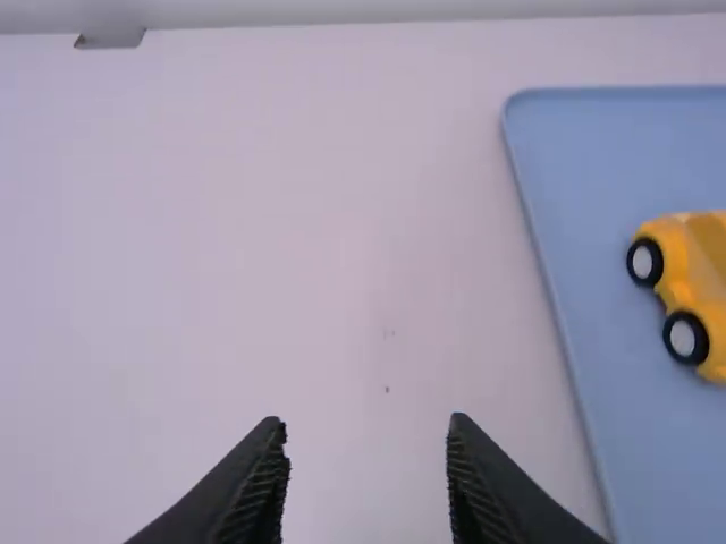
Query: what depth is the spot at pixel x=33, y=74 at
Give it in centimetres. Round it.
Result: 40cm
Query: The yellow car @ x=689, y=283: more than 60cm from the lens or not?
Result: No
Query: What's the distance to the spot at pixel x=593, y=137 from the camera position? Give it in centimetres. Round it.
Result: 34cm
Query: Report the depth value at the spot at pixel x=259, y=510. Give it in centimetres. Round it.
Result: 7cm
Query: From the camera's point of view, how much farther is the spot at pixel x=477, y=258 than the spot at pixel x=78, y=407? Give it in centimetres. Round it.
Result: 5cm
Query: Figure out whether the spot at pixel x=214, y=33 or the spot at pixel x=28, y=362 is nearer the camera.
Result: The spot at pixel x=28, y=362
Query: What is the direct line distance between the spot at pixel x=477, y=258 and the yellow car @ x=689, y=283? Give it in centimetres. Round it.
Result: 11cm
